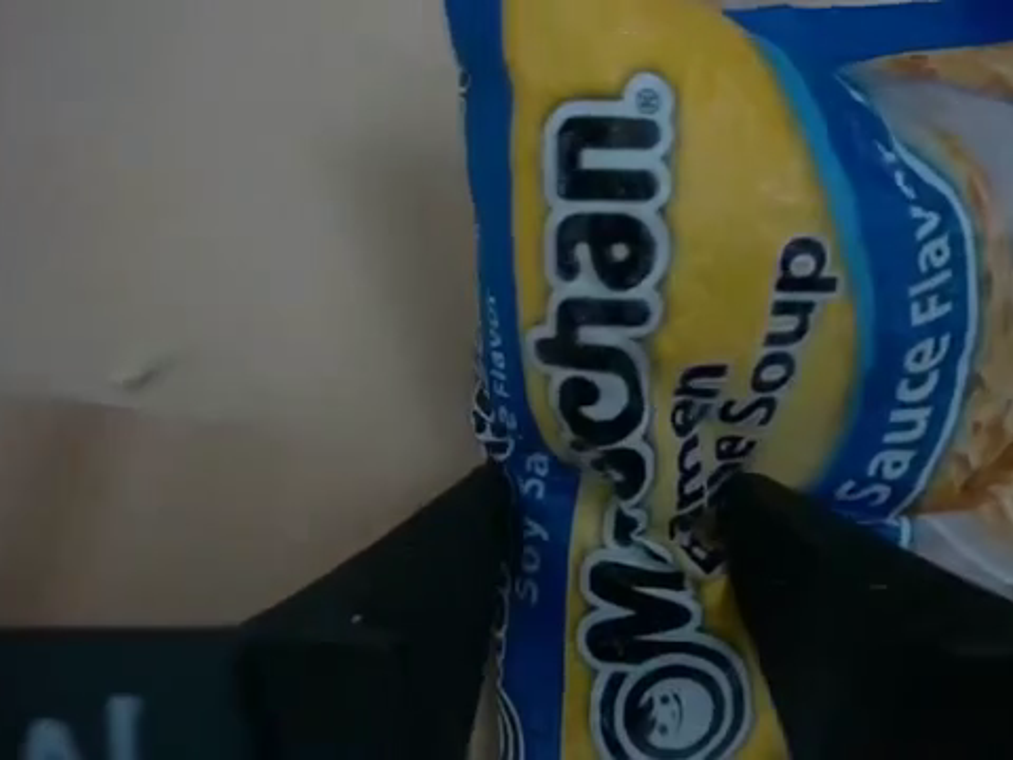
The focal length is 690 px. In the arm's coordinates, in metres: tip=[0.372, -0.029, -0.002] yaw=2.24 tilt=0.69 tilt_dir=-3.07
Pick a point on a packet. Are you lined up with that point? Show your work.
Packet: at (807, 193)
Going straight down, the gripper lands at: (624, 505)
Gap right in the image ≈ 0.002 m
Gap up in the image ≈ 0.035 m
Image right, in the arm's axes = (cos(yaw), sin(yaw)) = (cos(2.24), sin(2.24)) = (-0.620, 0.784)
Image up, in the arm's axes = (-sin(yaw), cos(yaw)) = (-0.784, -0.620)
Move = gap right * image right + gap up * image up = 0.002 * (-0.620, 0.784) + 0.035 * (-0.784, -0.620) = (-0.029, -0.020) m
Target = tip + move = (0.372, -0.029) + (-0.029, -0.020) = (0.343, -0.049) m
Length of the move = sqrt((-0.029)^2 + (-0.020)^2) = 0.035 m
Lined up (within 0.02 m)? 0.035 >= 0.02, so no
